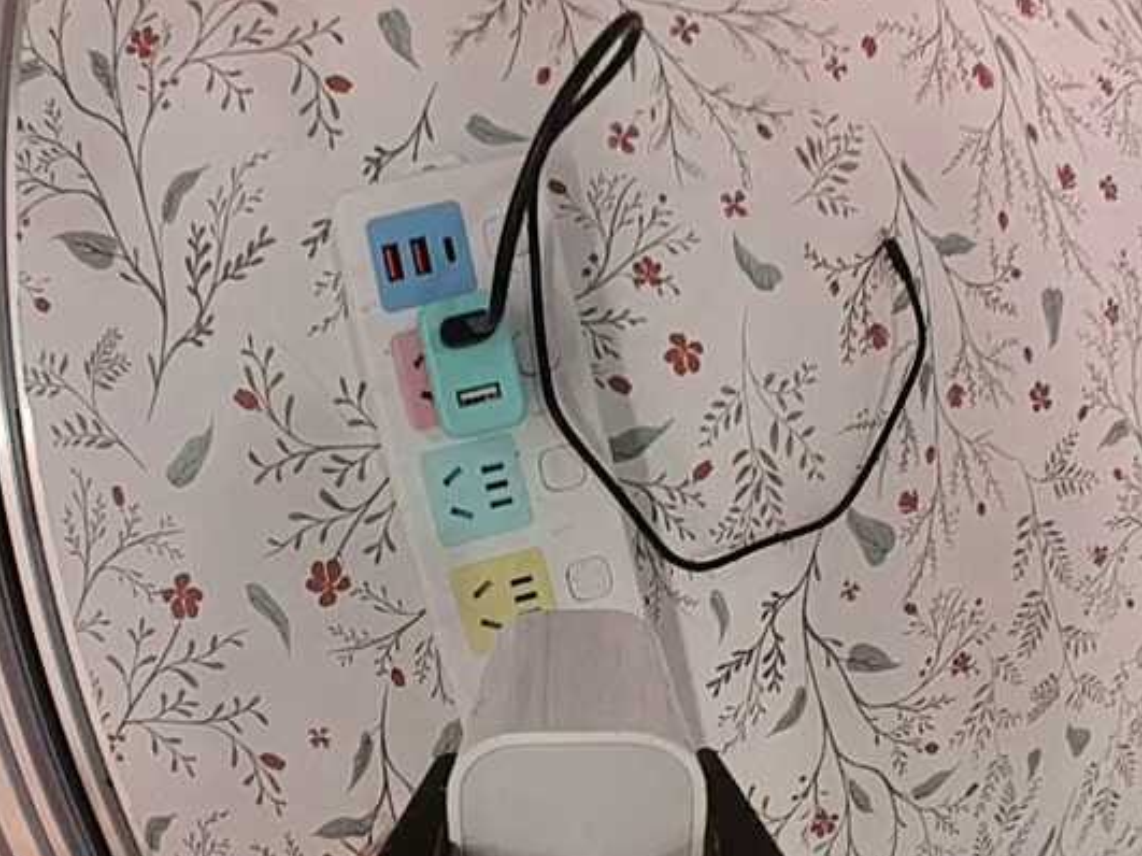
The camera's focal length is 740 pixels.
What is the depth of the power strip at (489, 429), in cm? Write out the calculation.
Actual size ≈ 5.8 cm
Edge pixels: (386, 459), (548, 413)
Size in pixels = √((548 - 386)² + (459 - 413)²) = 168 px
Distance from the camera = focal length × actual size / size in pixels = 740 × 5.8 / 168 = 25.5 cm
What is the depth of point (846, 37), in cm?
30.7
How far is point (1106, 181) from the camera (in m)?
0.335
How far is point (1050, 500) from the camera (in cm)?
32.8
